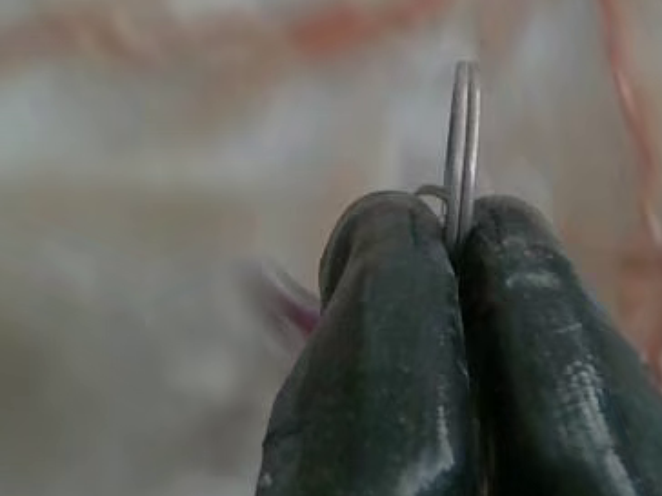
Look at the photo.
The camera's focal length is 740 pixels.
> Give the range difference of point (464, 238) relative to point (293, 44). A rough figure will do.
-0.09 m
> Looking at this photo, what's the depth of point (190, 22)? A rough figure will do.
0.16 m
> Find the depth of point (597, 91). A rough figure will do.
0.24 m
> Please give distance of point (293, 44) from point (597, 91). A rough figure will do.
0.12 m
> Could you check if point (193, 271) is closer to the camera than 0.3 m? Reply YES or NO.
YES
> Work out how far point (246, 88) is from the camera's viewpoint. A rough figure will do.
0.18 m
